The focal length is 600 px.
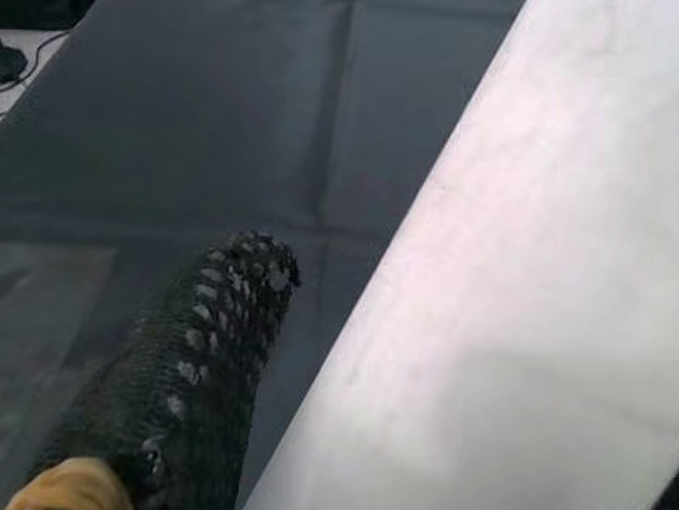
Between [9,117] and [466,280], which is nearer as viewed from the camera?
[466,280]

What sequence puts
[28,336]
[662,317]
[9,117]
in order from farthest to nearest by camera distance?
[9,117] > [28,336] > [662,317]

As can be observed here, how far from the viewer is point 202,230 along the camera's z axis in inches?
8.93

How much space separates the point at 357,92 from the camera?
29.0 centimetres

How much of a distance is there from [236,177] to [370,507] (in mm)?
197

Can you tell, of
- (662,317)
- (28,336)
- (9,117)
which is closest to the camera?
(662,317)

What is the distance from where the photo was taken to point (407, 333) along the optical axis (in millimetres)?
61

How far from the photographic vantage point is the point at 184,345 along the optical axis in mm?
68

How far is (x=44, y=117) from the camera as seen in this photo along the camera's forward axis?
268mm

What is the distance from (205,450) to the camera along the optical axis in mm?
66

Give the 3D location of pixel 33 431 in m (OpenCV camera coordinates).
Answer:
(-0.087, 0.050, 0.176)

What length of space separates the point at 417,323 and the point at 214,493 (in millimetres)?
29

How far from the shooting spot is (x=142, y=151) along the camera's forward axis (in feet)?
0.836

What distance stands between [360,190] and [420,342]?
18.8 cm

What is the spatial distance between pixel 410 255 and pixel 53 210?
20.5 cm

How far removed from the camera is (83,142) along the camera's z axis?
25.8cm

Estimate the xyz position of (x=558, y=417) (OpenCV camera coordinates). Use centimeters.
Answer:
(2.1, 1.6, 5.7)

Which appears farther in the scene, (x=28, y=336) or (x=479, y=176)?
(x=28, y=336)

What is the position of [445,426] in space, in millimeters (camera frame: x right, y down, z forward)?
(11, 17, 61)

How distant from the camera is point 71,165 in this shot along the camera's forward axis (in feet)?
0.813

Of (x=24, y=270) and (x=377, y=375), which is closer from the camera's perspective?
(x=377, y=375)

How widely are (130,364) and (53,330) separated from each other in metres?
0.149

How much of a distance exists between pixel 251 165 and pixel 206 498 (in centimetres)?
19.8
